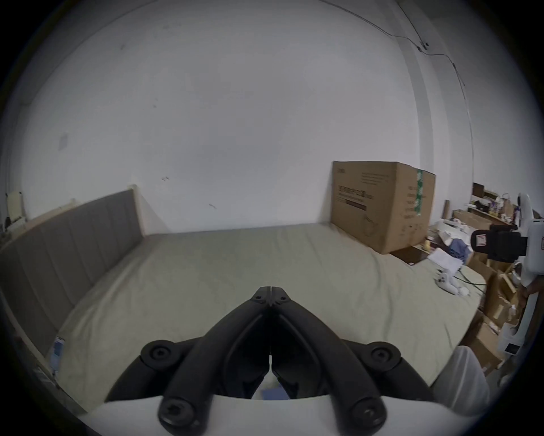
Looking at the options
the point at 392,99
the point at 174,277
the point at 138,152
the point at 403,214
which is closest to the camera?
the point at 174,277

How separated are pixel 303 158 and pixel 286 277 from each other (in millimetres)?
872

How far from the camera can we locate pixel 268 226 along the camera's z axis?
1.217 metres

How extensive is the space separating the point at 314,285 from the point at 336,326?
196 millimetres

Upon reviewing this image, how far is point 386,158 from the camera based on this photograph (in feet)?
4.184

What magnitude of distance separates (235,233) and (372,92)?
1775 millimetres

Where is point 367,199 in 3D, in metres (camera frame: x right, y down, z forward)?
(0.571, -0.113, 0.863)

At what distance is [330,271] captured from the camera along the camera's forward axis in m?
0.632

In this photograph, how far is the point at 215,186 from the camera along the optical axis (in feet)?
3.436

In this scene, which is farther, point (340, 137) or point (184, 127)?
point (340, 137)

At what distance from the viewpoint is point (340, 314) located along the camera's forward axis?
1.346 feet

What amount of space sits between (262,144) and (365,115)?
3.276 ft

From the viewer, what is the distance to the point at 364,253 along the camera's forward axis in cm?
75.8

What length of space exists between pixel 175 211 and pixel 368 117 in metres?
1.799

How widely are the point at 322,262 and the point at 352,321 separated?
350mm

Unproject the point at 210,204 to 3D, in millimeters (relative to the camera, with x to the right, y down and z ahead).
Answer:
(-429, -99, 1074)

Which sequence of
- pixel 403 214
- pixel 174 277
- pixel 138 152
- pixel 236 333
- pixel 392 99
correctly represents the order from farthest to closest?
1. pixel 392 99
2. pixel 138 152
3. pixel 403 214
4. pixel 174 277
5. pixel 236 333

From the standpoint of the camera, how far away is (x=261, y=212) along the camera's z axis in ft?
3.845

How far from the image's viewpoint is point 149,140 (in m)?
0.834

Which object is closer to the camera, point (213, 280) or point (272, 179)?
point (213, 280)

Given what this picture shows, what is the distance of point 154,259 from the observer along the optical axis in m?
0.675

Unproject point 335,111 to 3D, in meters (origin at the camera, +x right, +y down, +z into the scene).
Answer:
(0.504, -0.860, 1.050)

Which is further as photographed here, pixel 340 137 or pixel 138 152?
pixel 340 137
